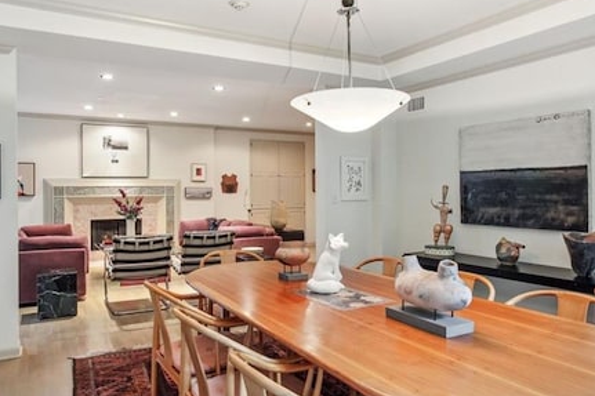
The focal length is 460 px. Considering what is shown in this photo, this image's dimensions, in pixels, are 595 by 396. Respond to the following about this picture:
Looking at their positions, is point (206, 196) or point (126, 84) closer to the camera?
point (126, 84)

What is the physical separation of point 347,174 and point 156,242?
223cm

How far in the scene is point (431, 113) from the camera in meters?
4.71

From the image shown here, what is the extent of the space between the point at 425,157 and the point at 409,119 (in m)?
0.51

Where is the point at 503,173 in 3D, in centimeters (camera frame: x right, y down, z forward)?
(178, -22, 397)

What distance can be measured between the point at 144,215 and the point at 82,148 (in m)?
1.66

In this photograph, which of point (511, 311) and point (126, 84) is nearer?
point (511, 311)

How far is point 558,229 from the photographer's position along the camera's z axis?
3564 millimetres

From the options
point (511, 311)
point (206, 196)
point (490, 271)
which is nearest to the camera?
point (511, 311)

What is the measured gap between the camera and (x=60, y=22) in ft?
10.2

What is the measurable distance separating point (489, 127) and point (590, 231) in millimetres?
1208

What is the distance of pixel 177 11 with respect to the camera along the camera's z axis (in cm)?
323

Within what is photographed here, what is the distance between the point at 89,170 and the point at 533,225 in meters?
7.21

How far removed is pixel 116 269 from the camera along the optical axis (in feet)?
16.1

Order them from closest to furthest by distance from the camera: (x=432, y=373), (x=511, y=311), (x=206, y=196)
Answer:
(x=432, y=373)
(x=511, y=311)
(x=206, y=196)

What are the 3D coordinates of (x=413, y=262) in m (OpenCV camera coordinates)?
(0.47, 0.26, 1.88)

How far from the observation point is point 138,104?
22.4ft

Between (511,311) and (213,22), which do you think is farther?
(213,22)

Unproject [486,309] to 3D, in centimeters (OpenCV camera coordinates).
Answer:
(85, 50, 207)

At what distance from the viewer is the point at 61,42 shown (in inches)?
128

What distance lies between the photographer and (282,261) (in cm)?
276

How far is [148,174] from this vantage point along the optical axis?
8.61 metres

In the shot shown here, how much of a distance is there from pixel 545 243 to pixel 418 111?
188 cm
